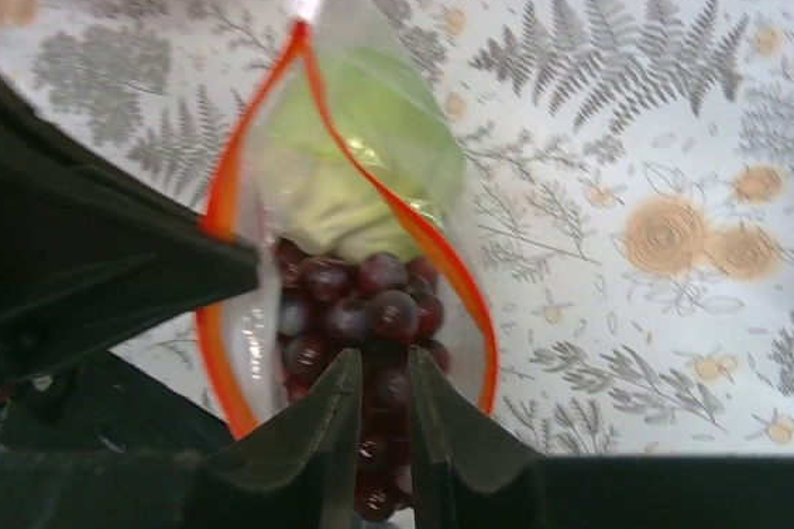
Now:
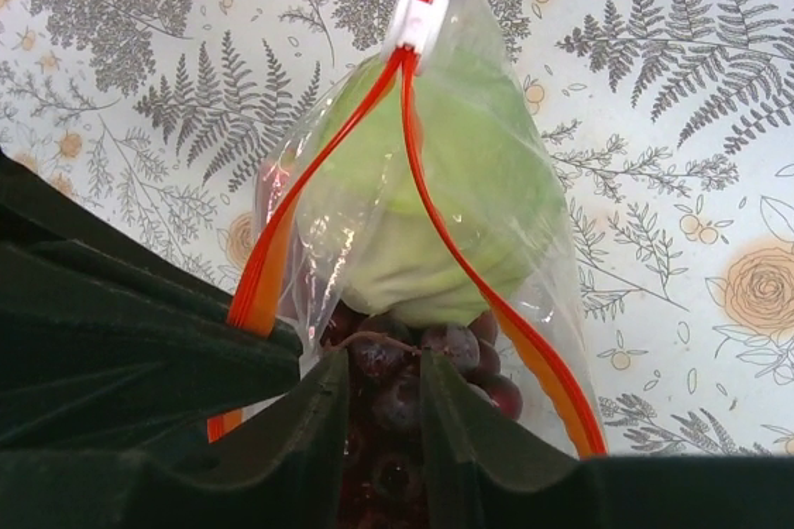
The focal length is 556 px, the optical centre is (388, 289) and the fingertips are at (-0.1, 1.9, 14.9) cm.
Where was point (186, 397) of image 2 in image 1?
[173, 289]
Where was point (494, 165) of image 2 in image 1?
[400, 123]
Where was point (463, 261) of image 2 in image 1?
[380, 190]
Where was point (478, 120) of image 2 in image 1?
[381, 87]
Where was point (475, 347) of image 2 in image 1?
[402, 268]
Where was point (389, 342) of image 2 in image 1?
[333, 266]
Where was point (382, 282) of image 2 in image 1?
[323, 220]
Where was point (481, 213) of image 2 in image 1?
[392, 158]
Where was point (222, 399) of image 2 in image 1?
[200, 293]
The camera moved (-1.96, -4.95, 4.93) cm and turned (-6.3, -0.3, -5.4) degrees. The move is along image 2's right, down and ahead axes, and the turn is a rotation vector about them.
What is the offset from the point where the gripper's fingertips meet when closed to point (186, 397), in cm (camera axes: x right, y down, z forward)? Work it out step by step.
In image 1: (173, 289)
Lens distortion: small
With the camera's turn undone = (173, 289) rotated by (6.3, 0.3, 5.4) degrees = (178, 207)
Parallax in y = 207 - 397 = -190 px
Pixels from centre = 207 - 289 = -82 px
Depth = (focal length * move down - pixels from centre * move ahead) / parallax = (556 * (-4.95) - (-82) * 4.93) / (-190) = (-2752.2 - (-404.26)) / (-190) = -2347.94 / (-190) = 12.4 cm
Right of the camera = (x - centre x) * depth / focal length = (186 - 388) * 12.4 / 556 = -4.5 cm
Down from the camera = (y - centre y) * depth / focal length = (397 - 289) * 12.4 / 556 = 2.4 cm
From the fingertips = (right, down, depth) - fingertips = (-4.5, 2.4, 12.4) - (-0.1, 1.9, 14.9) = (-4.4, 0.5, -2.5) cm
Between the fingers? maybe
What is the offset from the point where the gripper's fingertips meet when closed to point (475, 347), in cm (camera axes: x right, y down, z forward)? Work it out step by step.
In image 1: (402, 268)
Lens distortion: small
With the camera's turn undone = (402, 268) rotated by (6.3, 0.3, 5.4) degrees = (410, 208)
Parallax in y = 208 - 347 = -139 px
Pixels from centre = 208 - 289 = -81 px
Depth = (focal length * move down - pixels from centre * move ahead) / parallax = (556 * (-4.95) - (-81) * 4.93) / (-139) = (-2752.2 - (-399.33)) / (-139) = -2352.87 / (-139) = 16.9 cm
Right of the camera = (x - centre x) * depth / focal length = (475 - 388) * 16.9 / 556 = 2.6 cm
Down from the camera = (y - centre y) * depth / focal length = (347 - 289) * 16.9 / 556 = 1.8 cm
From the fingertips = (right, down, depth) - fingertips = (2.6, 1.8, 16.9) - (-0.1, 1.9, 14.9) = (2.7, -0.1, 2.0) cm
Between the fingers? maybe
